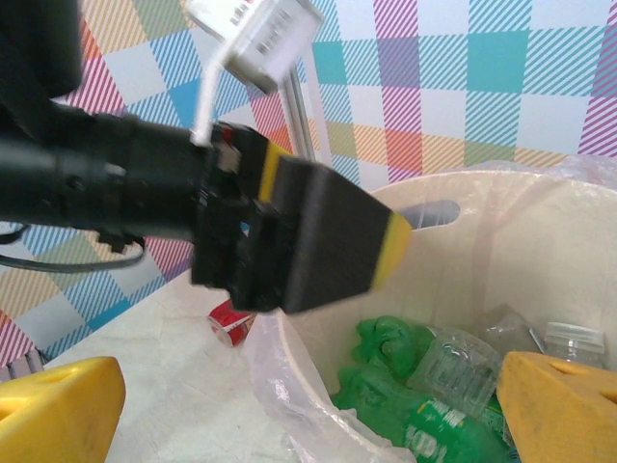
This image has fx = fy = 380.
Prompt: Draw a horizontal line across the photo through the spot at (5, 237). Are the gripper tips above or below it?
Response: The gripper tips appear below the spot at (5, 237) in the photo.

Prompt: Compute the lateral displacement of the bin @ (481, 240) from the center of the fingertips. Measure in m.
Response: 0.166 m right.

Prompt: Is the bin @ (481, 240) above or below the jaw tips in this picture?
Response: The bin @ (481, 240) appears above the jaw tips in the picture.

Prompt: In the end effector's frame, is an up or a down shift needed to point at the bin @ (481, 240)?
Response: Move the gripper down.

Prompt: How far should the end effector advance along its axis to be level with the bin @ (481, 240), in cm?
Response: 25.2 cm or so.

